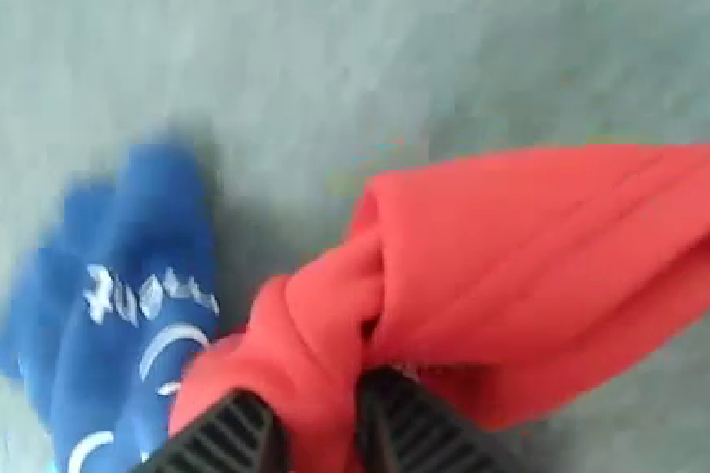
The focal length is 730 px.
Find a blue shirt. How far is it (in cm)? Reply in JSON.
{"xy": [124, 315], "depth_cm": 31.4}
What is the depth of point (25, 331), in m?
0.327
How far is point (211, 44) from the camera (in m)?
0.342
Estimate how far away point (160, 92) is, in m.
0.348
